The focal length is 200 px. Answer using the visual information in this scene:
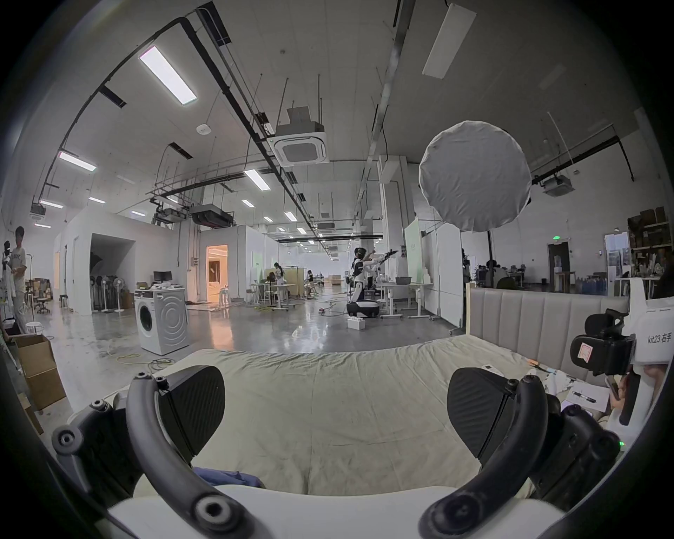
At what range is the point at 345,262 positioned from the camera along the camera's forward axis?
311.03 inches

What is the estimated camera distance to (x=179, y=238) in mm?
6089

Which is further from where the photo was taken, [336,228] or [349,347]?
[336,228]

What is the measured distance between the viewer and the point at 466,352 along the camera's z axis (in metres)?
0.951

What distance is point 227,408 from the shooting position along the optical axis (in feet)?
1.839

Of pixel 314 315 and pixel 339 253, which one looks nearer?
pixel 314 315

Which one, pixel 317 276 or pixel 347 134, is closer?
pixel 347 134

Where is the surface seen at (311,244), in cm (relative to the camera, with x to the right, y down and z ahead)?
(-104.9, -105.4, 789.9)

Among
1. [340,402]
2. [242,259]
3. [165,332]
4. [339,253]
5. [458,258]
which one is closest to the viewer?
[340,402]

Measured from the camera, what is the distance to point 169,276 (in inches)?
220.92

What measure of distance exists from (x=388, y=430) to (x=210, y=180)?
6306 millimetres

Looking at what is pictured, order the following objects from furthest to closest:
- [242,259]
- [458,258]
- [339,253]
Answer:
[339,253] > [242,259] > [458,258]

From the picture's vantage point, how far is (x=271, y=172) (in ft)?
15.039

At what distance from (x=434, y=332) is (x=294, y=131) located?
4.000 m

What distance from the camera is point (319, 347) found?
2594mm

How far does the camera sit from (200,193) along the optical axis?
6380 millimetres

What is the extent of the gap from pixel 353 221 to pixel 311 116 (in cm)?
462.6

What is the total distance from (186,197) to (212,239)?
2.048m

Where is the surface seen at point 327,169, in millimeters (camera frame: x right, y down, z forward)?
(-369, -3836, 6966)

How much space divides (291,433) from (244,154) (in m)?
7.130

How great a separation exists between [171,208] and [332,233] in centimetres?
651.7

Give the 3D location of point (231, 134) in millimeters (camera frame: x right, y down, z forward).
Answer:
(-3092, -3947, 4410)

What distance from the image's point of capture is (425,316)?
12.666 feet
